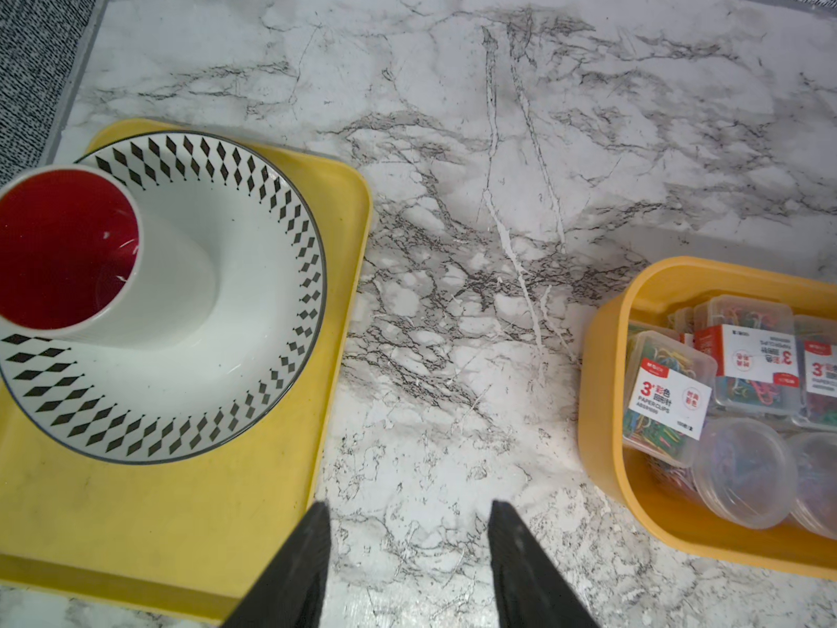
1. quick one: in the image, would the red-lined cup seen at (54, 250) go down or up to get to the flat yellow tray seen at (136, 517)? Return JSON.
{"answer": "down"}
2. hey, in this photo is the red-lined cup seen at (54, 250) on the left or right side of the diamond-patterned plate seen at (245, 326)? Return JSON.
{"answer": "left"}
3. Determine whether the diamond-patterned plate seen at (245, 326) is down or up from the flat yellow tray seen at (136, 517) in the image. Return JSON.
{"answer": "up"}
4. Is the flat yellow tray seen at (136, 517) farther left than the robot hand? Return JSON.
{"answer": true}
